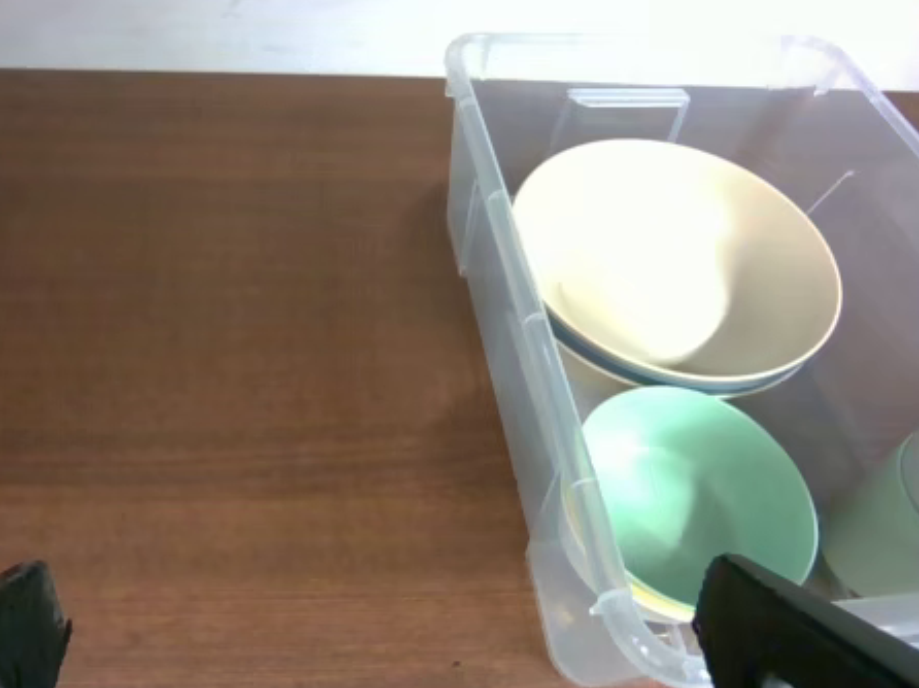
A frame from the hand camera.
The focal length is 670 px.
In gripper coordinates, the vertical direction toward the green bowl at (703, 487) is down.
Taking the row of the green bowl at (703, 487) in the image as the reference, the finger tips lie below it.
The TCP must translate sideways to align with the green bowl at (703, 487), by 18 centimetres right.
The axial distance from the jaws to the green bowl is 23 centimetres.
